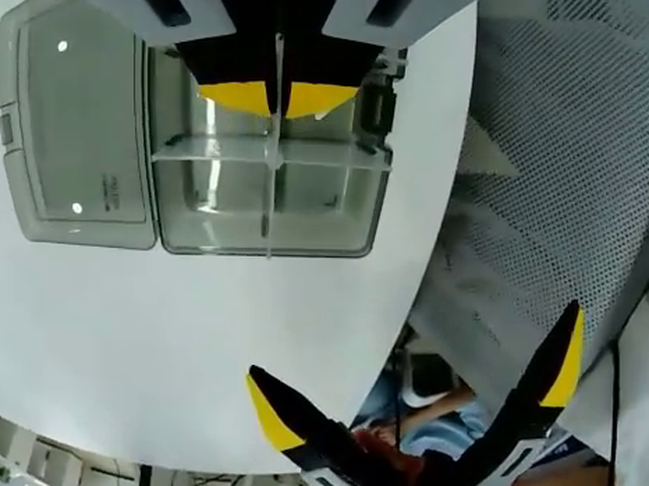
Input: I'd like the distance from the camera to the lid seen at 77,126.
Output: 4.4 in
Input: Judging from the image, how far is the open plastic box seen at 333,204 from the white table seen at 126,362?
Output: 10.7 in
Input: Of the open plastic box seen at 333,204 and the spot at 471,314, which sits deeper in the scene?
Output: the spot at 471,314
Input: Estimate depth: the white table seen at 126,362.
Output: 9.7 in
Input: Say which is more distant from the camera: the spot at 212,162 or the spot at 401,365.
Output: the spot at 401,365
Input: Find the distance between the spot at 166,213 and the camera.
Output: 5.6 in
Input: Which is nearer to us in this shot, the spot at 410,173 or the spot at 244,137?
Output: the spot at 244,137
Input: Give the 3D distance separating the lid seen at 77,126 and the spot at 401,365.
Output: 40.0 in
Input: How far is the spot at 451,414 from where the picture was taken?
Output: 32.1 in
